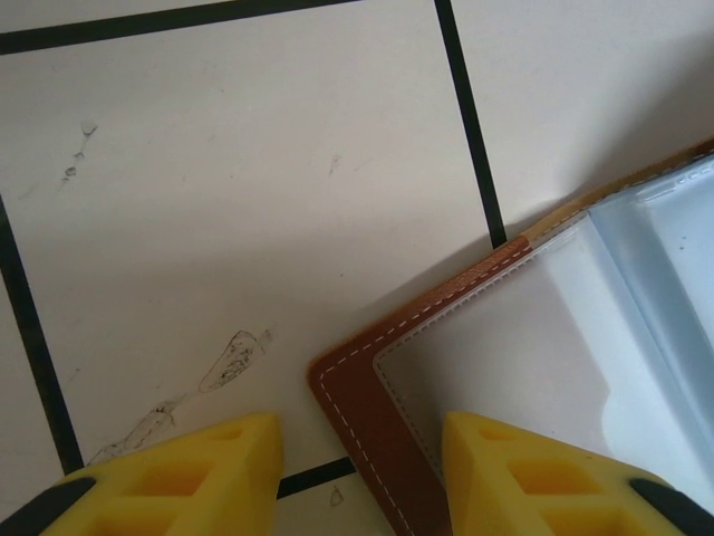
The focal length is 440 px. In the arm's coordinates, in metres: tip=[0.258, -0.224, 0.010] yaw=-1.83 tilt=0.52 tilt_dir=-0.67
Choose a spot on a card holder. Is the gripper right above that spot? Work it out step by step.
Card holder: pixel (355, 408)
Going straight down, the gripper lands at: (359, 427)
Error right in the picture ~ -0.001 m
Error up in the picture ~ 0.004 m
Picture right, in the arm's axes = (cos(yaw), sin(yaw)) = (cos(-1.83), sin(-1.83)) = (-0.256, -0.967)
Picture up, in the arm's axes = (-sin(yaw), cos(yaw)) = (0.967, -0.256)
Move = error right * picture right + error up * picture up = -0.001 * (-0.256, -0.967) + 0.004 * (0.967, -0.256) = (0.004, 0.000) m
Target = tip + move = (0.258, -0.224) + (0.004, 0.000) = (0.262, -0.224) m
Distance to move = sqrt(0.004**2 + 0.000**2) = 0.004 m
Lined up (within 0.02 m)? 0.004 < 0.02, so yes
